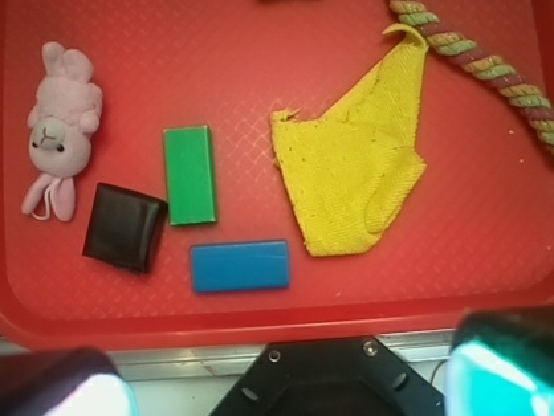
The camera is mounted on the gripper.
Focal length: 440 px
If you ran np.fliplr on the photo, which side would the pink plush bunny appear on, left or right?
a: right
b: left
a
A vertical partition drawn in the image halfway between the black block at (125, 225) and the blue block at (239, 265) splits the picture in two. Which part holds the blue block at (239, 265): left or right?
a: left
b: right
b
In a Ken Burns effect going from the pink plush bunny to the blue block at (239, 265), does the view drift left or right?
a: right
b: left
a
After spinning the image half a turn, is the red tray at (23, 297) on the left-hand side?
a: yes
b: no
b
